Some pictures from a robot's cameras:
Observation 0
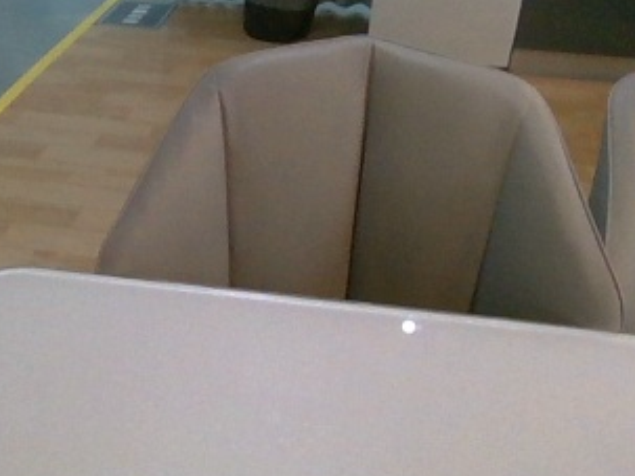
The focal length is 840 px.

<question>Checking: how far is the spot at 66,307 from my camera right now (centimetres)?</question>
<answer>72.0 cm</answer>
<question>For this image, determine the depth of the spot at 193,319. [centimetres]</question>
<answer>72.4 cm</answer>
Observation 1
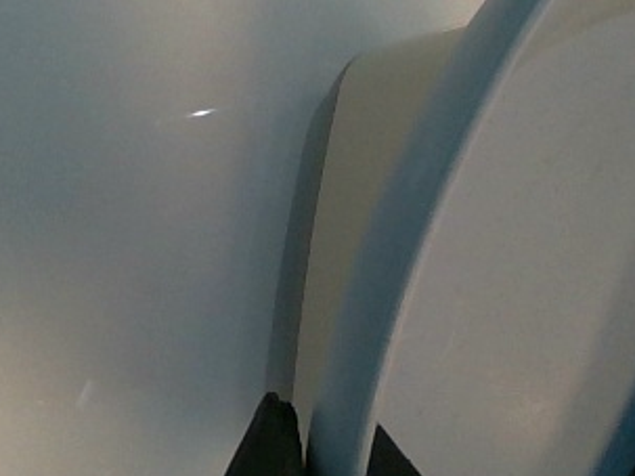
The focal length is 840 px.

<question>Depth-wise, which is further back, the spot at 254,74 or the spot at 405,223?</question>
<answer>the spot at 254,74</answer>
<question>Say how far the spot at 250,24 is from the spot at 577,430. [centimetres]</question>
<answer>34.8 cm</answer>
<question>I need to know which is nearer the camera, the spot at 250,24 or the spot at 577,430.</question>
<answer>the spot at 577,430</answer>
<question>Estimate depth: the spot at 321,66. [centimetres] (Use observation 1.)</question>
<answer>47.2 cm</answer>
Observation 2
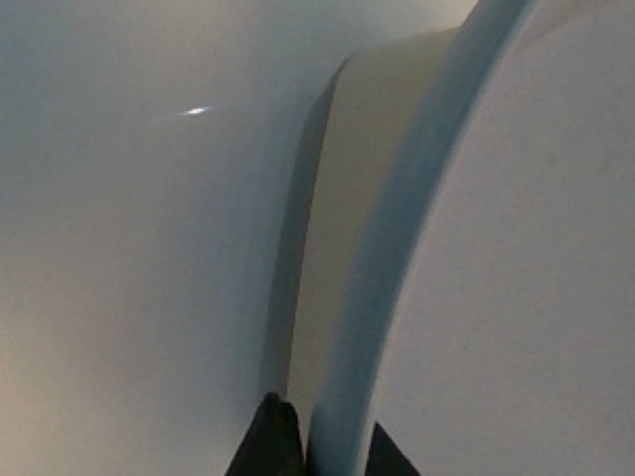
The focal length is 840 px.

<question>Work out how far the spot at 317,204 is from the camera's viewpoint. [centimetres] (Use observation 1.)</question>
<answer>45.8 cm</answer>
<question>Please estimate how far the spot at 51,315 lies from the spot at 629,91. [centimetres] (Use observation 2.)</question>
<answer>29.0 cm</answer>
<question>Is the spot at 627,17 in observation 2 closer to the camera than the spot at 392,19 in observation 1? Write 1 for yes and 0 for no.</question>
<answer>1</answer>
